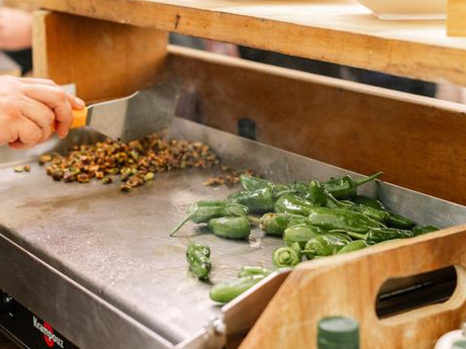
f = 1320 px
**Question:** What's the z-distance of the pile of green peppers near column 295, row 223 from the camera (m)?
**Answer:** 1.70

